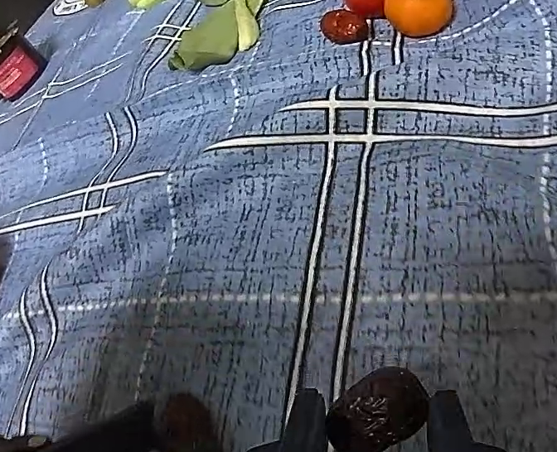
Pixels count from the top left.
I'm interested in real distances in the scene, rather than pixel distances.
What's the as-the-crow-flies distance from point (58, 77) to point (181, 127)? 22.7 centimetres.
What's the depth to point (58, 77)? 42.5 centimetres.
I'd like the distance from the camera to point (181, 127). 27.6 centimetres.
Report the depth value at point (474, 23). 21.7 centimetres.
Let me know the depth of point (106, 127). 30.7 centimetres.
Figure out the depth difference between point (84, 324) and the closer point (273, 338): 5.1 centimetres.
